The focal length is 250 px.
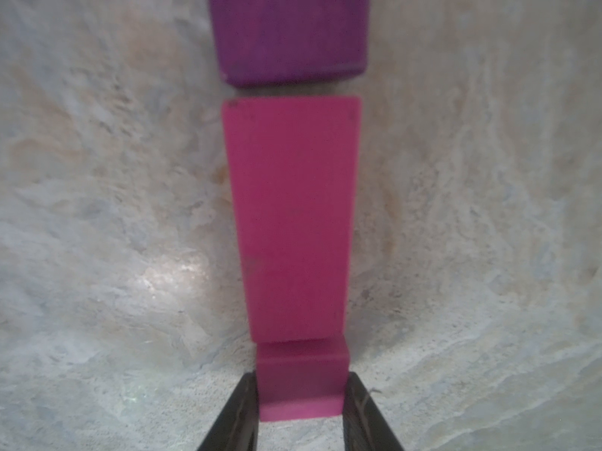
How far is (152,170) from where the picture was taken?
0.227 feet

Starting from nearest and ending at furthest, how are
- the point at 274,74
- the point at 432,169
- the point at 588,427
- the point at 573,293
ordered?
the point at 274,74 < the point at 432,169 < the point at 573,293 < the point at 588,427

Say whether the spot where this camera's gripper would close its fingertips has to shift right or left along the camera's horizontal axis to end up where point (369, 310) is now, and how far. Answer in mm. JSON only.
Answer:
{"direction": "right", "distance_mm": 25}

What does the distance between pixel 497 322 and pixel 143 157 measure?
137 mm

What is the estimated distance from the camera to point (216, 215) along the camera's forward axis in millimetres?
75

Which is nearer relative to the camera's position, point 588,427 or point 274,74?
point 274,74

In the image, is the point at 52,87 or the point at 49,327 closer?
the point at 52,87

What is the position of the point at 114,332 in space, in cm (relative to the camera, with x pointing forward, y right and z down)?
(8.7, -6.6, 3.5)

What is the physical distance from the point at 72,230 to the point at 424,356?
13.3cm

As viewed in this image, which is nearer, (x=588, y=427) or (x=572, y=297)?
(x=572, y=297)

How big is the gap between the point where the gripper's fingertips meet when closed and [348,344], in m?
0.022

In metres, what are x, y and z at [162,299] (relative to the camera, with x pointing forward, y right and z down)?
(0.084, -0.047, 0.023)

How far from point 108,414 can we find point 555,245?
18.4cm

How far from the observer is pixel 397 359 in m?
0.104

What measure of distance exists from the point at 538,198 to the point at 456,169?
0.105 feet

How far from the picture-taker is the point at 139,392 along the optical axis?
9.9 cm

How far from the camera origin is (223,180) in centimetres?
7.2

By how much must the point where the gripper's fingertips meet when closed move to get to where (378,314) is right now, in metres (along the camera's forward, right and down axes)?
(0.002, 0.029, -0.023)

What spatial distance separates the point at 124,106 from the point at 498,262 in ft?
0.406

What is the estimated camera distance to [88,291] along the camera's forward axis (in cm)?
8.1

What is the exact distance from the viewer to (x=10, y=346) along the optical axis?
0.086 m

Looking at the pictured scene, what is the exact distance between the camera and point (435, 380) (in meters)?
0.112

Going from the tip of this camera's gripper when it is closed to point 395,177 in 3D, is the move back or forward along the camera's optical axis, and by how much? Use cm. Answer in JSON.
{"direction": "back", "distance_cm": 1.7}

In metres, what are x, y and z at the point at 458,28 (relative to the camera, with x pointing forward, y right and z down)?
(0.064, 0.038, -0.045)

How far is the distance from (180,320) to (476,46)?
11.6 centimetres

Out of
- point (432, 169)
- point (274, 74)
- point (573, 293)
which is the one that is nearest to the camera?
point (274, 74)

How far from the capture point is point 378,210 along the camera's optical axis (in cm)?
7.9
